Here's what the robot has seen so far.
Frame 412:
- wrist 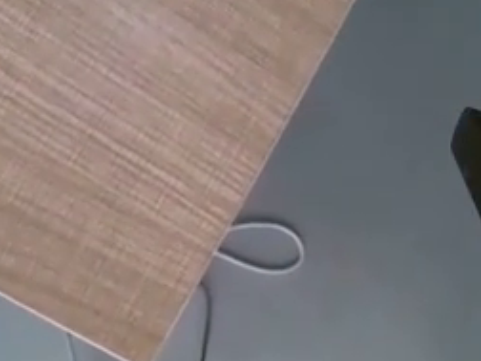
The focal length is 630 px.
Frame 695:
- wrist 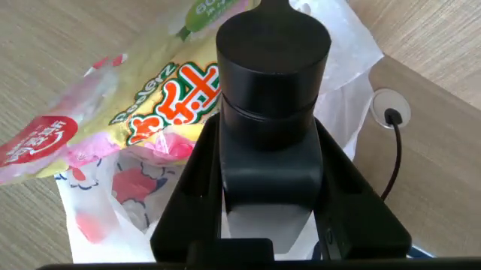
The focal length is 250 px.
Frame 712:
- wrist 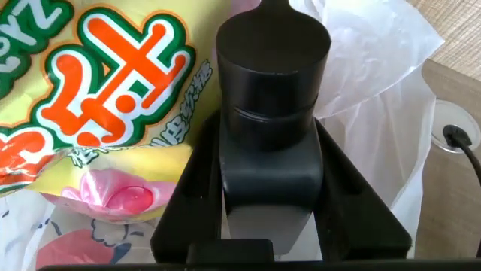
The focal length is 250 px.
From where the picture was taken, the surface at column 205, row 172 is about 91 mm away.
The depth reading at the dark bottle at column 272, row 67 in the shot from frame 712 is 59 mm.
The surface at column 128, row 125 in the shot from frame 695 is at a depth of 154 mm.
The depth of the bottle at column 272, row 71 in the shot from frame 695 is 59 mm.
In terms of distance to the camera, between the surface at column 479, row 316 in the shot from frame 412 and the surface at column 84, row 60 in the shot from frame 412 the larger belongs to the surface at column 479, row 316 in the shot from frame 412.
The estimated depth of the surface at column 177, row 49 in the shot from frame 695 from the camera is 133 mm.
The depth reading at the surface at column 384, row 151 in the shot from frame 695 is 309 mm.
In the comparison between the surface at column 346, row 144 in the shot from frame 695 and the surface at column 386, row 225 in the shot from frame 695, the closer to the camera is the surface at column 386, row 225 in the shot from frame 695.
